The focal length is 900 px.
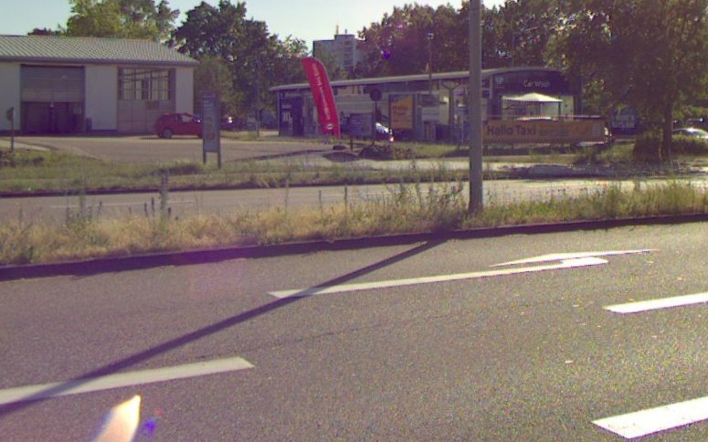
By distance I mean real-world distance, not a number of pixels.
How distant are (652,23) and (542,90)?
11.9 m

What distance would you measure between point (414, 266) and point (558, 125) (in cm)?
3490

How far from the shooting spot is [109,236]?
8.84 m

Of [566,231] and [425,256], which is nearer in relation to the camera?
[425,256]

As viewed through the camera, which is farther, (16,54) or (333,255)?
(16,54)

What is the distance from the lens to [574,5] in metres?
39.2

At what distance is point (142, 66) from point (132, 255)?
52.2 metres

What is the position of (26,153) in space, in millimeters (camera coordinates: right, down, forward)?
(-10562, -2085, 28860)

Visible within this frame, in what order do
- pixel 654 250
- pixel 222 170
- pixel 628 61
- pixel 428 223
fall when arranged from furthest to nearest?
pixel 628 61
pixel 222 170
pixel 428 223
pixel 654 250

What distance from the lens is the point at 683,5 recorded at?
35.7 metres

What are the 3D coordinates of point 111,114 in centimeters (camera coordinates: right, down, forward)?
(-1557, -658, 5736)

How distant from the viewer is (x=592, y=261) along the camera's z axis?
29.3ft

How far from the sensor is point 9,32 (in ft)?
199

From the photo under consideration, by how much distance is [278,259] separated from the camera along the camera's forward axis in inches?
345

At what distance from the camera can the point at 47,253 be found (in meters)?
8.25

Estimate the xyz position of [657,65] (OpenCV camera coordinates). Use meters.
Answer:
(12.12, -5.99, 35.58)

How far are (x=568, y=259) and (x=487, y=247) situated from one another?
3.16 ft

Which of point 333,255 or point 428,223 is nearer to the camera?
point 333,255

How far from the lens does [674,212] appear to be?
41.8 ft

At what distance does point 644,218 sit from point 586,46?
87.7 ft

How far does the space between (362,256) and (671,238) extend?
3.81 metres

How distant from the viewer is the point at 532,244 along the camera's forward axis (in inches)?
388

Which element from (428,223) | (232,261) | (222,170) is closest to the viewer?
(232,261)
